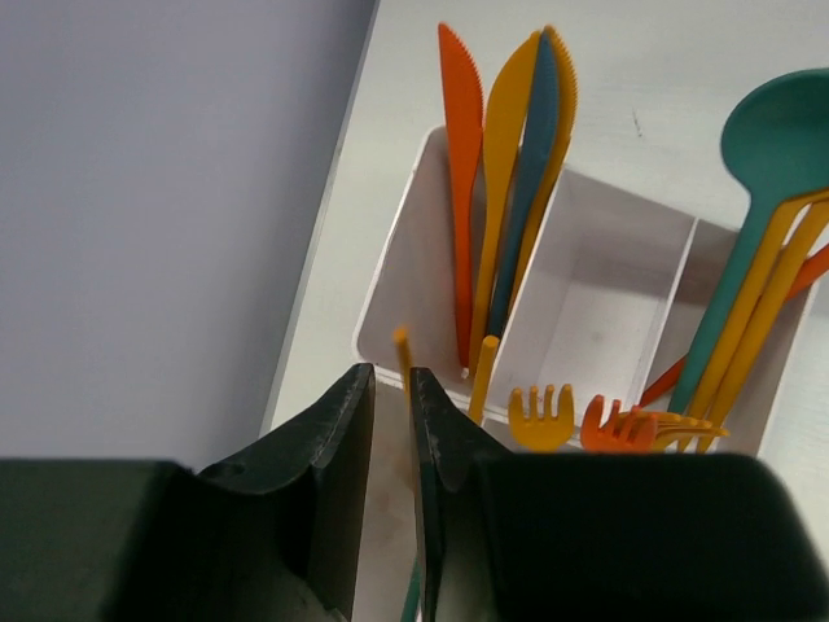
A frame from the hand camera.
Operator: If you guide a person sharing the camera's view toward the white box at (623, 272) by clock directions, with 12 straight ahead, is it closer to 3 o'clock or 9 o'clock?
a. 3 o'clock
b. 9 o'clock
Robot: a.
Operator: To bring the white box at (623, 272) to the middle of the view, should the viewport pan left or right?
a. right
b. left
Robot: a.
